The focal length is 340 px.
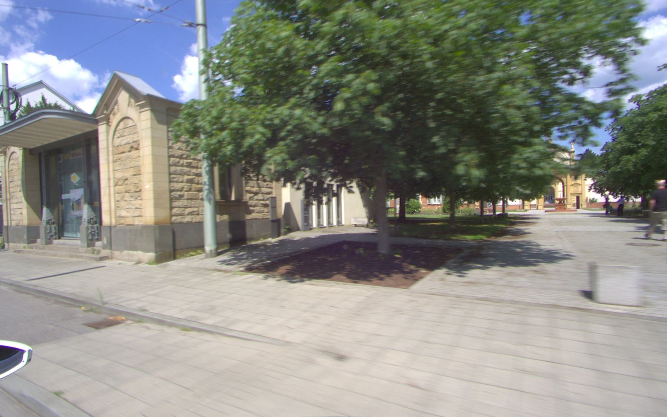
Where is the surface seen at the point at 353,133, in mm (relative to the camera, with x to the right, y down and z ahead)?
(302, -1198, 5253)

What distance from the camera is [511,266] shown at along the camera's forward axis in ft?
24.6

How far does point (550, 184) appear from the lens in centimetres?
645

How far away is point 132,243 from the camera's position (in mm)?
10119

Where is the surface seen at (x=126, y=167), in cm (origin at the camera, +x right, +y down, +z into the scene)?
(-625, -137, 1029)

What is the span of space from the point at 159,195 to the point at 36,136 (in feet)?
22.1

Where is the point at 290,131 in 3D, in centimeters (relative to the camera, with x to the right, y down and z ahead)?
(-72, -132, 564)

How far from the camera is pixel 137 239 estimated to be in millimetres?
9951

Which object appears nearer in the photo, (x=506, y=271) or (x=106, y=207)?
(x=506, y=271)

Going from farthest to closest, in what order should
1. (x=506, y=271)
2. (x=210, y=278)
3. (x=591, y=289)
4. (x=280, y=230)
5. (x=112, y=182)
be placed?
(x=280, y=230)
(x=112, y=182)
(x=210, y=278)
(x=506, y=271)
(x=591, y=289)

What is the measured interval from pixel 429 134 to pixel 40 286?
8.79 metres

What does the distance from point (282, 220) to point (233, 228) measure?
254cm

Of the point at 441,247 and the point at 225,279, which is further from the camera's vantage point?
the point at 441,247

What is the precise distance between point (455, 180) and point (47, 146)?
612 inches

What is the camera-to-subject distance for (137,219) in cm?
1003

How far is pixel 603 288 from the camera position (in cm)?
446

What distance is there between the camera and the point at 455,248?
10.6 metres

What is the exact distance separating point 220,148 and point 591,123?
7670 mm

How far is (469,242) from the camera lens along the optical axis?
12.2m

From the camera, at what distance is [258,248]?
11.5 metres

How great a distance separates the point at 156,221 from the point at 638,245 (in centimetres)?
1389

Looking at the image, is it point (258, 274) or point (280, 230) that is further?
point (280, 230)

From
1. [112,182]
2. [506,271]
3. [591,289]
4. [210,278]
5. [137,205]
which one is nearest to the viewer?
[591,289]
